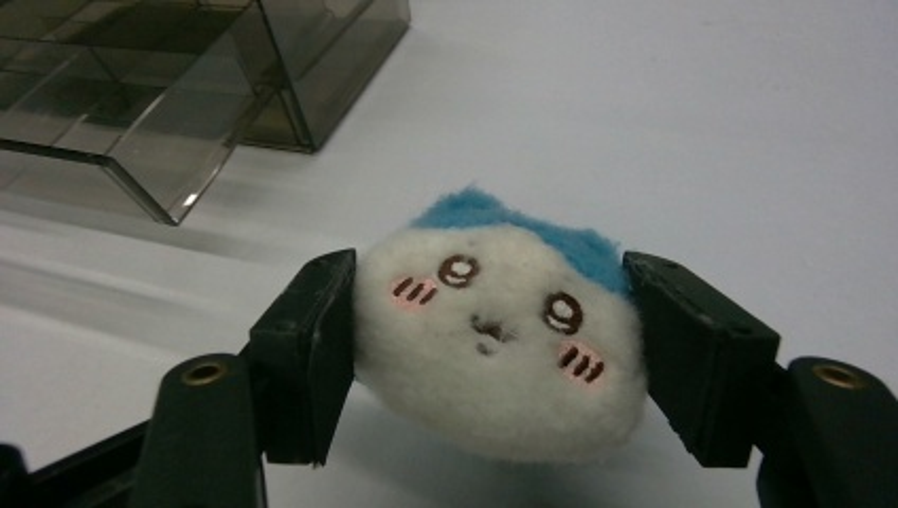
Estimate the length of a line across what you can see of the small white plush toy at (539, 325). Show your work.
Actual size: about 5.1 cm
Opposite edges: (356, 325), (642, 325)
Size in the image = 642 - 356 = 286 px
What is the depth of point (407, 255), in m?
0.082
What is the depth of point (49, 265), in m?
0.185
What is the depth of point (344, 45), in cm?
21.9
